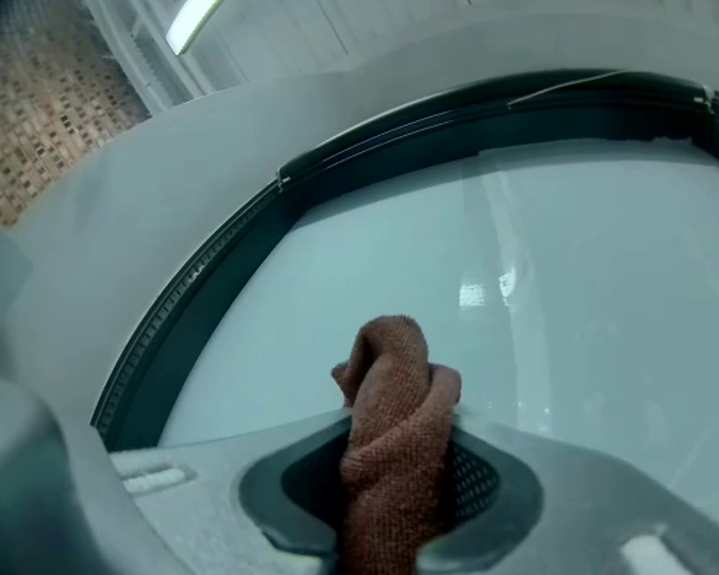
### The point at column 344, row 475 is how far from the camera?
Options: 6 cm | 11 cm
6 cm

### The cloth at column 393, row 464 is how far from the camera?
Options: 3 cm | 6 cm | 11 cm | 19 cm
6 cm

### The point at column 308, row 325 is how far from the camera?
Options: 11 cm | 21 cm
21 cm

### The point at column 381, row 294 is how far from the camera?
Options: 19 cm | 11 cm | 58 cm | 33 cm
19 cm

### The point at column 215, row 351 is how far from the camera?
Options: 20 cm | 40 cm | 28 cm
28 cm

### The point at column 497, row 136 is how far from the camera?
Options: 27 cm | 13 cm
27 cm

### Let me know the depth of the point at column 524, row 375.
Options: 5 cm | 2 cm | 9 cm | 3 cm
9 cm

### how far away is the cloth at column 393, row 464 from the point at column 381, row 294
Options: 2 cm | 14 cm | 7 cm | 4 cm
14 cm

